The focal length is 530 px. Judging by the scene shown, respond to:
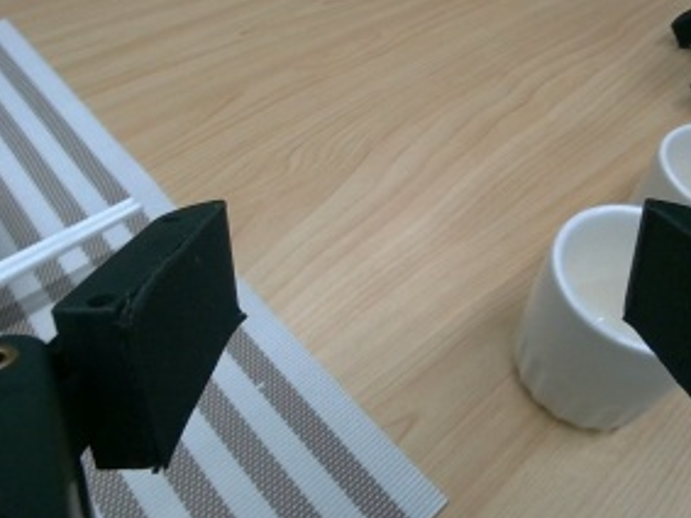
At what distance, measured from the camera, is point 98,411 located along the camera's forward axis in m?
0.076

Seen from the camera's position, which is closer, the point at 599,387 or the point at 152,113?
the point at 599,387

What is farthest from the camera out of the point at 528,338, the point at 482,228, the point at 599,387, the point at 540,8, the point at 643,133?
the point at 540,8

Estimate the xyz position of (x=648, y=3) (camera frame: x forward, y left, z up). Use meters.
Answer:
(0.431, -0.263, 0.223)

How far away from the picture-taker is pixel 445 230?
27.6cm

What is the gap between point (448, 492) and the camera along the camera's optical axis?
0.197 meters

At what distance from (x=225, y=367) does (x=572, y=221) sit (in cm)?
15.3

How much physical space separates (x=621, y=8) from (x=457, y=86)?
0.643 ft

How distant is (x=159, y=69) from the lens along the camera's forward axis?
1.220 ft

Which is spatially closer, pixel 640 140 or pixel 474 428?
pixel 474 428

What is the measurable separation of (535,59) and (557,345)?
0.273 m

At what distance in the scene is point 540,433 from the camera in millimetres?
208

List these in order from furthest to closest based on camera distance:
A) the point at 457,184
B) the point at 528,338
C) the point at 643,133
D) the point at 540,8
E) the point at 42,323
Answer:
1. the point at 540,8
2. the point at 643,133
3. the point at 457,184
4. the point at 42,323
5. the point at 528,338

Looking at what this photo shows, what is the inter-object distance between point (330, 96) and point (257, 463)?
0.770 feet

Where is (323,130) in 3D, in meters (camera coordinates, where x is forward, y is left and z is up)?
(0.329, 0.013, 0.079)

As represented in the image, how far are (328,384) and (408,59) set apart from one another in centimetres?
25.4

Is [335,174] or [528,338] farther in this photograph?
[335,174]

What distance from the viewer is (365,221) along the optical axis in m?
0.282

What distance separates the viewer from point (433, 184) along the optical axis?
298mm

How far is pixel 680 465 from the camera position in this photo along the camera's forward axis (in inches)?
7.80

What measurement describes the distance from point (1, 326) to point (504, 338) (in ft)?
0.733

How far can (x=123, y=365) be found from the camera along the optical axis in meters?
0.073

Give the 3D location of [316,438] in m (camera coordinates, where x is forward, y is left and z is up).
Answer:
(0.211, 0.011, -0.070)
